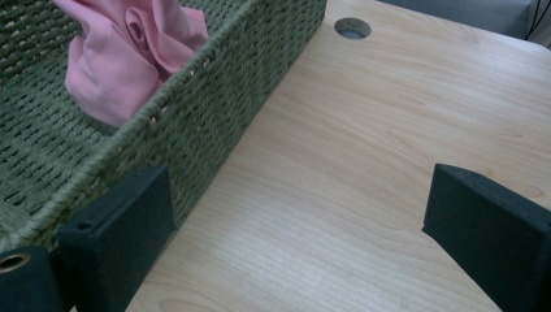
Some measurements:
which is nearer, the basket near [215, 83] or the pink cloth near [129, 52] basket
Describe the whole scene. A green woven basket with a pink, silky-looking cloth inside sits on a light wood-grain table. Two dark gripper fingers reach in from the lower left and lower right, with nothing held between them. A round hole in the tabletop and part of a grey surface are visible toward the top.
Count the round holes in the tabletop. There is one round hole visible in the tabletop.
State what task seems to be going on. The gripper may be picking up a pink cloth from a basket or has just put it there, though the photo doesn't show which.
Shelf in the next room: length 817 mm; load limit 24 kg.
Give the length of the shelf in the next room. 817 mm
